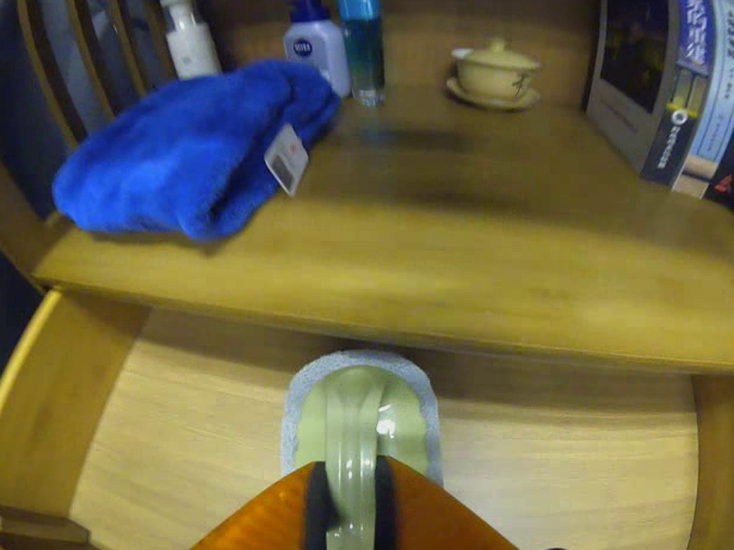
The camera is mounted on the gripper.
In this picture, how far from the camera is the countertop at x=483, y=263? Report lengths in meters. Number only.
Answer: 0.192
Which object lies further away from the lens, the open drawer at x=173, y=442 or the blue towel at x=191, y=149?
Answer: open drawer
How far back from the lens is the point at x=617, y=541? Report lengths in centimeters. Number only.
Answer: 15.5
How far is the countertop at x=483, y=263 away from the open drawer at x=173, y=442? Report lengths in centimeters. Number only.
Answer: 24.5
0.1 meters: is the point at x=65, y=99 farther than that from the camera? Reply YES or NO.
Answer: YES
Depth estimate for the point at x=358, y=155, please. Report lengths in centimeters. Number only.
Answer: 28.1
